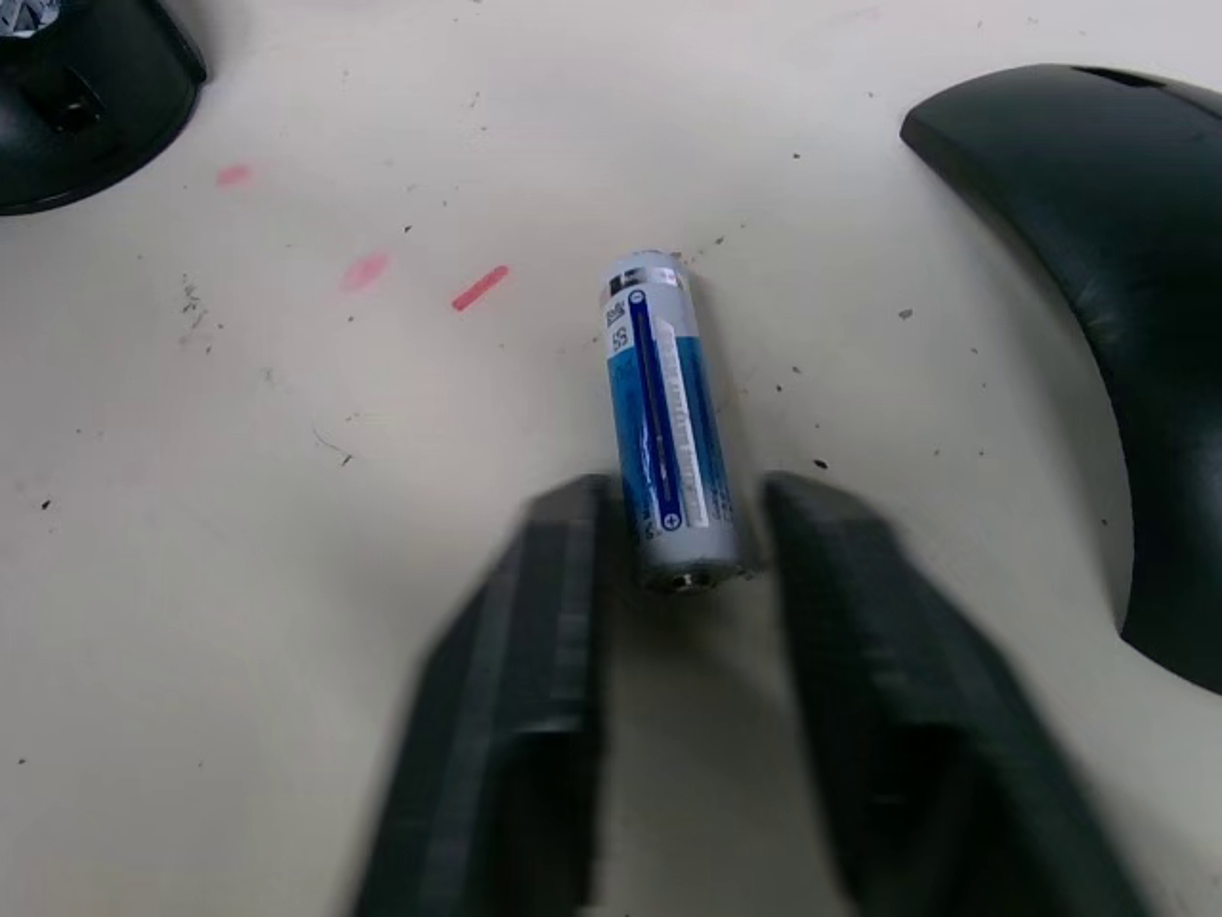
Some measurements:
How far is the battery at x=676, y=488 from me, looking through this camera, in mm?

Around 94 mm

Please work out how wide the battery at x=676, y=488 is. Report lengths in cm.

Around 1.3 cm

